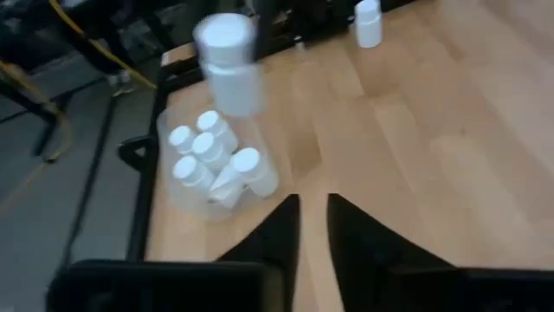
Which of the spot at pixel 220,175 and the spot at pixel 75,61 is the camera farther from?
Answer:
spot at pixel 75,61
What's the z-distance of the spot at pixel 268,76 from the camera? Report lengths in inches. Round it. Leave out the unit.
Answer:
21
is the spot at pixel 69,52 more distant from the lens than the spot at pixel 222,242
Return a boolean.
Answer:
true
